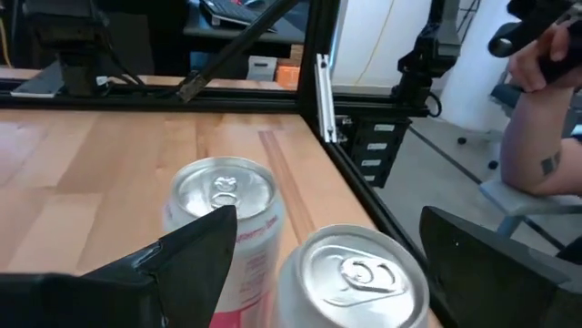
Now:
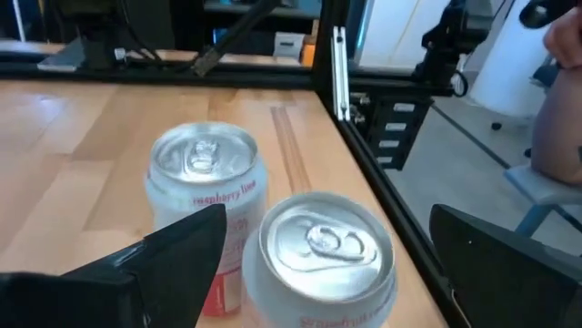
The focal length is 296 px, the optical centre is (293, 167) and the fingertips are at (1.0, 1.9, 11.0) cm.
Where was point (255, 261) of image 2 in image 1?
[291, 296]
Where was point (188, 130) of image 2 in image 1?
[205, 165]
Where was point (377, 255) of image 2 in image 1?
[409, 286]
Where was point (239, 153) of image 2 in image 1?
[258, 188]
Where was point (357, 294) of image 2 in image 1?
[398, 327]
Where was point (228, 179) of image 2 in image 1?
[253, 216]
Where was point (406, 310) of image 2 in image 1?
out of view
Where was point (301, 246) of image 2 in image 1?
[336, 279]
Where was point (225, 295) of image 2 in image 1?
out of view
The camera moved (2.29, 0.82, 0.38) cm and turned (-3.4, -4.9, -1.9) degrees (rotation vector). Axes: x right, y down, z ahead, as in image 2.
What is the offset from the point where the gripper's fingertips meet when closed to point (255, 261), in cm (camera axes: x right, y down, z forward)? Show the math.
Match in image 1: (291, 296)
Lens distortion: small
Without the rotation = (291, 296) rotated by (3.4, 4.9, 1.9) degrees = (312, 276)
Shift in x = 312 − 255 = 57 px
Pixels from centre = 312 − 293 = 19 px
Depth = (focal length × move right − pixels from centre × move ahead) / shift = (296 × 2.29 − 19 × 0.38) / 57 = (677.84 − 7.22) / 57 = 670.62 / 57 = 11.8 cm
Right of the camera = (x − centre x) × depth / focal length = (255 − 293) × 11.8 / 296 = -1.5 cm
Down from the camera = (y − centre y) × depth / focal length = (261 − 167) × 11.8 / 296 = 3.7 cm
Offset = (right, down, depth) − fingertips = (-1.5, 3.7, 11.8) − (1.0, 1.9, 11.0) = (-2.5, 1.8, 0.8) cm
Is that point where the fingertips would close? no
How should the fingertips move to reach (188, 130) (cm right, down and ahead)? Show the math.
Match in image 1: (205, 165)
Lens distortion: small
Without the rotation = (205, 165) rotated by (3.4, 4.9, 1.9) degrees = (232, 145)
Shift in x = 232 − 188 = 44 px
Pixels from centre = 232 − 293 = -61 px
Depth = (focal length × move right − pixels from centre × move ahead) / shift = (296 × 2.29 − (-61) × 0.38) / 44 = (677.84 − (-23.18)) / 44 = 701.02 / 44 = 15.9 cm
Right of the camera = (x − centre x) × depth / focal length = (188 − 293) × 15.9 / 296 = -5.6 cm
Down from the camera = (y − centre y) × depth / focal length = (130 − 167) × 15.9 / 296 = -2.0 cm
Offset = (right, down, depth) − fingertips = (-5.6, -2.0, 15.9) − (1.0, 1.9, 11.0) = (-6.6, -3.9, 4.9) cm
Is that point where the fingertips would close? no
